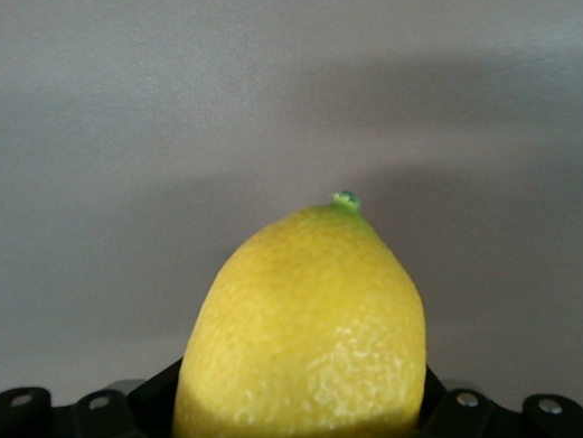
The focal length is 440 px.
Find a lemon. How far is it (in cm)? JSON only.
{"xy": [303, 367], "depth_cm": 8.9}
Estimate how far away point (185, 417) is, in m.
0.098
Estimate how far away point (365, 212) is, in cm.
21.0
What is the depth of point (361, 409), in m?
0.091
